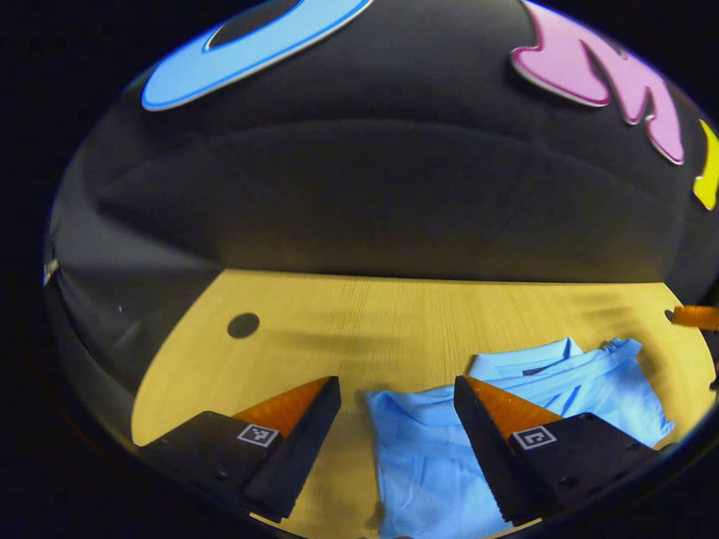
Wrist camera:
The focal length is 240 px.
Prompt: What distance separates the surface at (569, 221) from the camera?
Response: 7.6 in

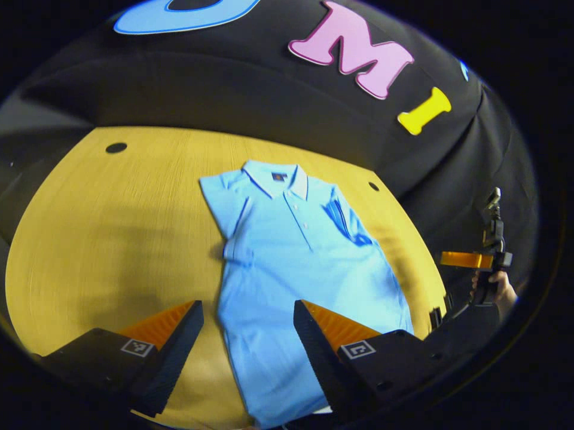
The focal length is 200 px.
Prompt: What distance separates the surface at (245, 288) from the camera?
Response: 8.8 in

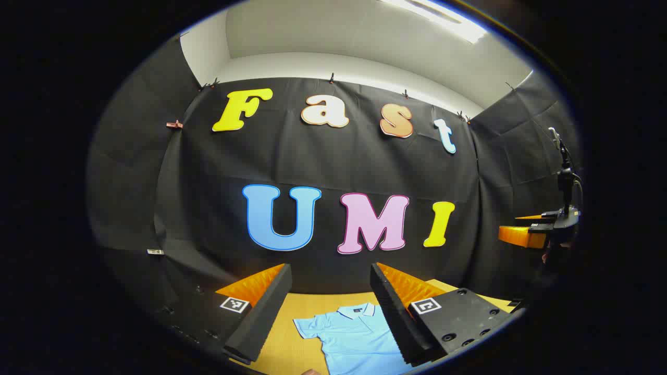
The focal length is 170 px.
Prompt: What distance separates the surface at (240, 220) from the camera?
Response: 24.3 in

